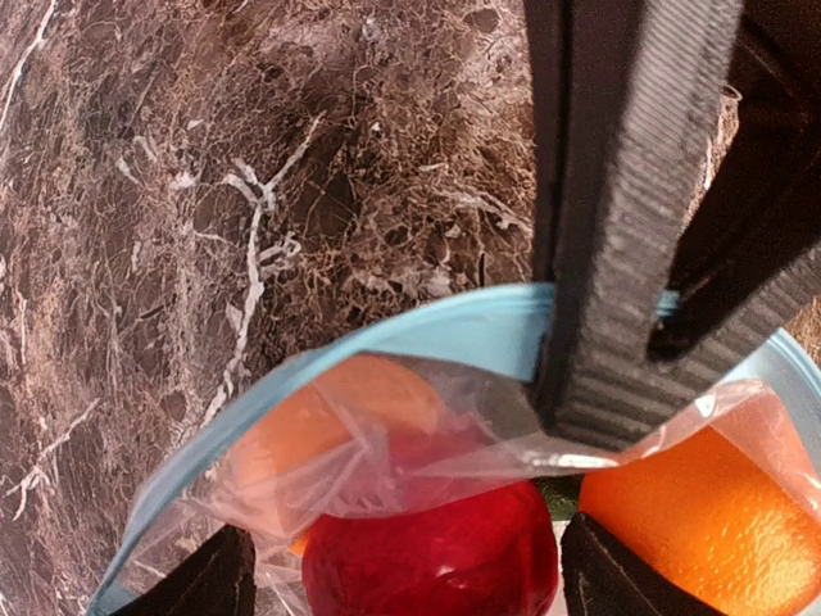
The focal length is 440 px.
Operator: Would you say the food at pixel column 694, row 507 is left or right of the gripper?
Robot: Relative to my fingers, the food at pixel column 694, row 507 is on my right.
